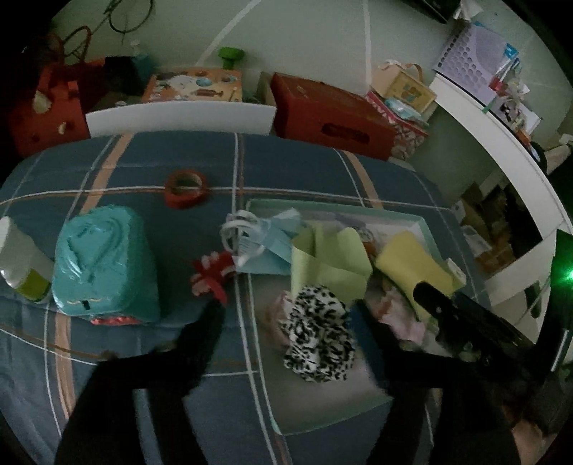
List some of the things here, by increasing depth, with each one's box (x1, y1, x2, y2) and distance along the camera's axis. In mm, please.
- leopard print scrunchie: [281, 286, 355, 382], 155 mm
- blue face mask: [221, 209, 303, 275], 188 mm
- yellow sponge: [375, 231, 460, 321], 207 mm
- light green paper: [291, 224, 372, 305], 218 mm
- red tape roll: [164, 170, 208, 209], 253 mm
- orange illustrated box: [141, 68, 242, 103], 368 mm
- red box: [271, 73, 396, 160], 439 mm

